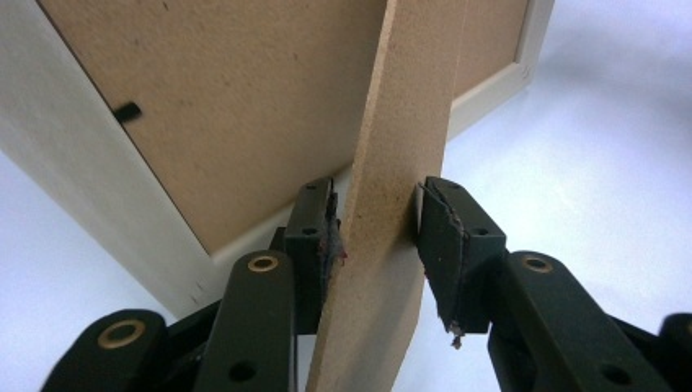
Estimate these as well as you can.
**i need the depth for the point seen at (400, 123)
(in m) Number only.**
0.089

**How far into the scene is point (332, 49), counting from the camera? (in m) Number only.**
0.112

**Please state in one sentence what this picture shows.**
A black two-jaw gripper holds a flat brown board strip in front of a pale frame with a brown backing panel, on a white surface.

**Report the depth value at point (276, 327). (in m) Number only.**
0.055

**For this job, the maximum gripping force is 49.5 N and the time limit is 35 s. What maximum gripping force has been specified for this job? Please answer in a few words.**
49.5 N

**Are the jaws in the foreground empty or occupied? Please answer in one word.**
Occupied

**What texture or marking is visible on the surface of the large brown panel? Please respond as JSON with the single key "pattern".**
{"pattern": "speckled"}

